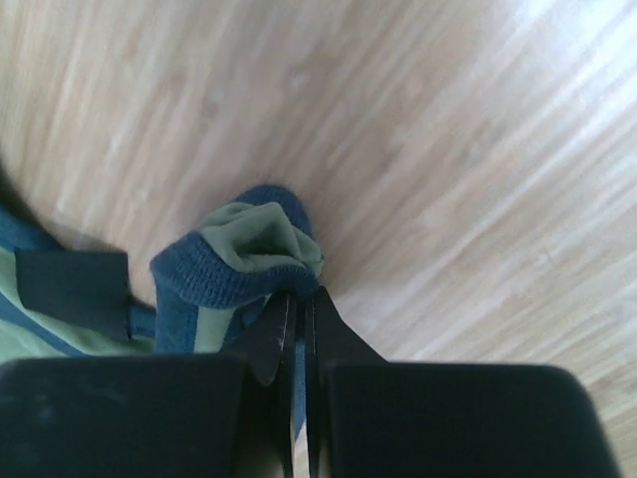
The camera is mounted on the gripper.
[INFO] point (171, 143) or point (37, 247) in front: point (171, 143)
[INFO] larger camera distance point (548, 193) or point (42, 136): point (42, 136)
[INFO] 3D distance between point (171, 143) and point (42, 136): 5.1 cm
[INFO] viewer distance to point (20, 335): 19.2 cm
[INFO] camera range to point (289, 287): 12.7 cm
[INFO] point (87, 124) distance to camera: 14.2 cm
